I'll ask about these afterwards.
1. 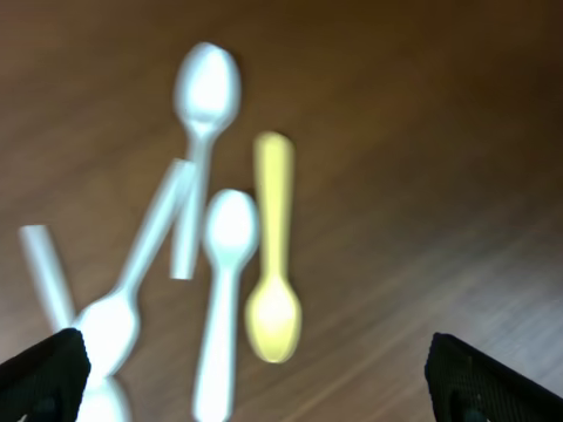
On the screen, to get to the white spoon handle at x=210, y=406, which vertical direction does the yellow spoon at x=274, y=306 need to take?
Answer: Down
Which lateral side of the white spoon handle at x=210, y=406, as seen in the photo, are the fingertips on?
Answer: Right
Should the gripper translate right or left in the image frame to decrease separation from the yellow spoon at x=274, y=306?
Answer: Right
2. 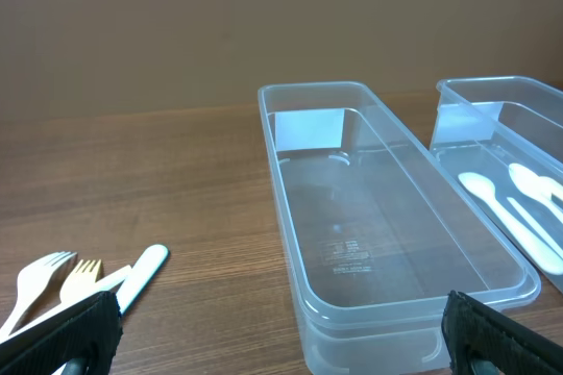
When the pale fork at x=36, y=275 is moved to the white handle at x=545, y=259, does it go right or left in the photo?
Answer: Right
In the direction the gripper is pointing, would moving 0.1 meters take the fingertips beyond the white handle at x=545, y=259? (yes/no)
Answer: No
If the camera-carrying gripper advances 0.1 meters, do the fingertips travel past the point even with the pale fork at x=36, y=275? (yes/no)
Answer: No
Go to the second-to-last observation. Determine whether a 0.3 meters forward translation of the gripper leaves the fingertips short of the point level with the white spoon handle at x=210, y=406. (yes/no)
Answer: No
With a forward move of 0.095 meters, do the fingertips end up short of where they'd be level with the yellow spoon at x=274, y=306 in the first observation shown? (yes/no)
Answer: Yes
